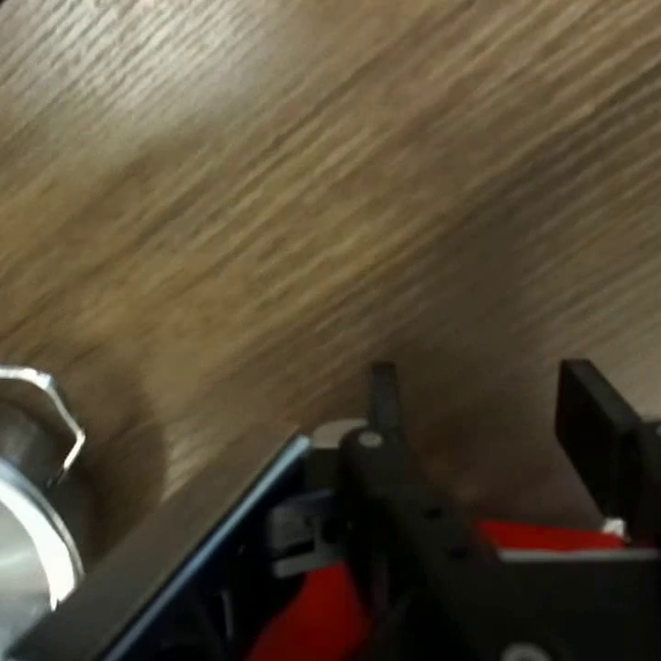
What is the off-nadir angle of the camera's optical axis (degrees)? Approximately 20 deg.
